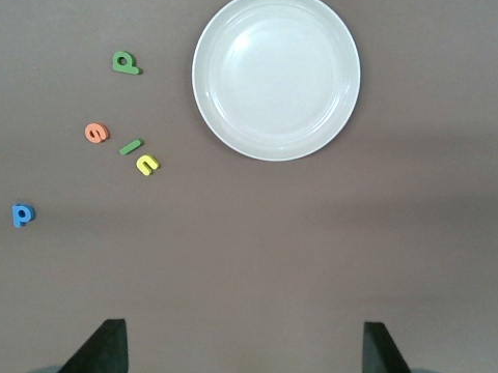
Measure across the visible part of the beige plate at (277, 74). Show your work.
Actual span ≈ 19.8 cm
Edges: (192, 74), (360, 74)
Span in the image = 360 - 192 = 168 px
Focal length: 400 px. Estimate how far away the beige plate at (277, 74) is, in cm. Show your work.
Depth = focal length × actual span / span in the image = 400 × 19.8 / 168 = 47.1 cm
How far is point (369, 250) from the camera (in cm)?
56.8
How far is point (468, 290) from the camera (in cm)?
58.5
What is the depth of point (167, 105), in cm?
50.9
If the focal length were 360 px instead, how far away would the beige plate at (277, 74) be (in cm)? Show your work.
Depth = focal length × actual span / span in the image = 360 × 19.8 / 168 = 42.4 cm
